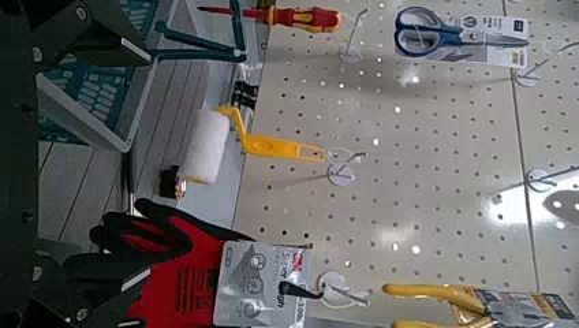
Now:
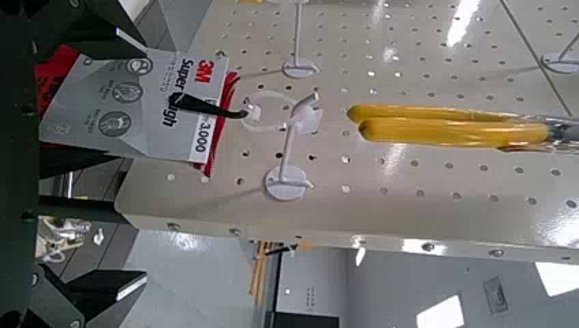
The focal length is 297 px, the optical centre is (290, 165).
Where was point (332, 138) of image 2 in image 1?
[363, 248]
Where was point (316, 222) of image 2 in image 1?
[350, 315]
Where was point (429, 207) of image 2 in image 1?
[421, 307]
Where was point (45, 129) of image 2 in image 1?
[216, 318]
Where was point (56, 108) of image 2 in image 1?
[219, 303]
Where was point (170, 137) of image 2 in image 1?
[282, 314]
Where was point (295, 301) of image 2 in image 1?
hidden
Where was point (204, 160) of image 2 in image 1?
[301, 327]
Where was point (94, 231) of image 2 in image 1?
hidden
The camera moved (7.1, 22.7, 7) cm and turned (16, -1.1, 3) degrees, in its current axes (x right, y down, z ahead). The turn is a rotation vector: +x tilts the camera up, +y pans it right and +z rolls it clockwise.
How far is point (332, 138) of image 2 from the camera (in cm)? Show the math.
Same point in image 1: (363, 248)
Lens distortion: small
Corrected for the turn = (363, 248) rotated by (-16, 1.1, -3) degrees = (386, 344)
Shift in y = 344 - 138 = 206 px
Pixels from centre = 344 - 165 = 179 px
Depth = (focal length × move down - pixels from centre × move ahead) / shift = (297 × 22.7 - 179 × 7) / 206 = (6741.9 - 1253) / 206 = 5488.9 / 206 = 26.6 cm
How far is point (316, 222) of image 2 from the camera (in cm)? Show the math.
Same point in image 1: (350, 315)
Lens distortion: small
Corrected for the turn = (350, 315) rotated by (-16, 1.1, -3) degrees = (382, 436)
Shift in y = 436 - 222 = 214 px
Pixels from centre = 436 - 165 = 271 px
Depth = (focal length × move down - pixels from centre × move ahead) / shift = (297 × 22.7 - 271 × 7) / 214 = (6741.9 - 1897) / 214 = 4844.9 / 214 = 22.6 cm
